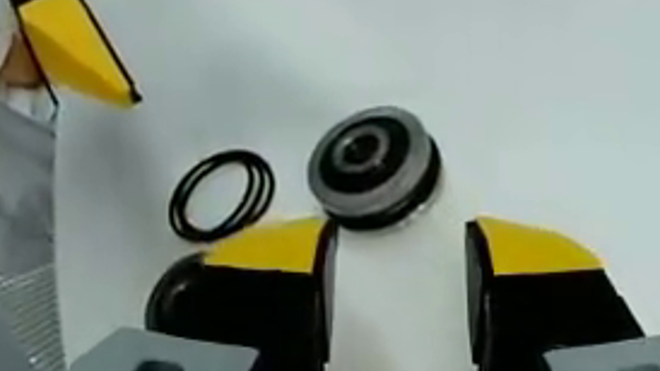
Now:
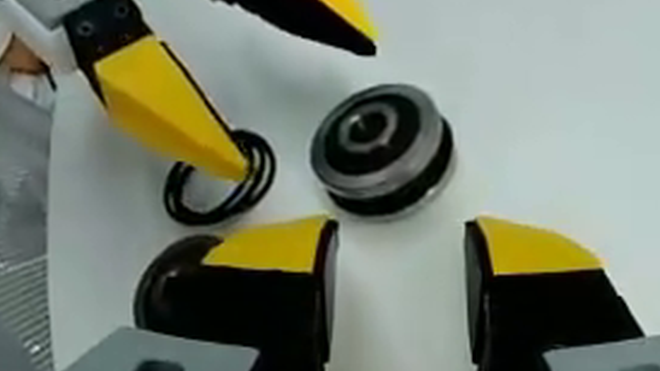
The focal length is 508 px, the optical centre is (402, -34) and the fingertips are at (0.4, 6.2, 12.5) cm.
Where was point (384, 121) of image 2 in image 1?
[376, 143]
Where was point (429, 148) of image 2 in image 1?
[419, 167]
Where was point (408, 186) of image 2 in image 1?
[399, 203]
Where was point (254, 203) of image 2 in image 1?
[255, 220]
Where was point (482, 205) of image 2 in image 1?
[480, 209]
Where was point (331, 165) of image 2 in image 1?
[326, 184]
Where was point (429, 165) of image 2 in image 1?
[419, 182]
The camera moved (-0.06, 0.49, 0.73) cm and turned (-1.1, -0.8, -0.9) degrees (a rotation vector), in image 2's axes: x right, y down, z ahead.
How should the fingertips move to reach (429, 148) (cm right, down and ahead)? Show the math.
In image 1: (419, 167)
Lens distortion: small
Without the rotation = (419, 167) rotated by (1.1, 0.8, 0.9) degrees = (423, 156)
Parallax in y = 156 - 148 = 8 px, too small to triangulate
Depth ≈ 13.6 cm
Right of the camera ≈ 0.8 cm
Down from the camera ≈ 5.1 cm
Offset = (right, down, depth) - fingertips = (0.8, 5.1, 13.6) - (0.4, 6.2, 12.5) = (0.4, -1.1, 1.1) cm
Would the fingertips close on that exact spot? maybe
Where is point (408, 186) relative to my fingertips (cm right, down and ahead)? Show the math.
In image 1: (399, 203)
Lens distortion: too large to triangulate
Depth ≈ 13.2 cm
Right of the camera ≈ 0.2 cm
Down from the camera ≈ 6.1 cm
Offset = (right, down, depth) - fingertips = (0.2, 6.1, 13.2) - (0.4, 6.2, 12.5) = (-0.2, -0.1, 0.7) cm
Would the fingertips close on that exact spot? maybe
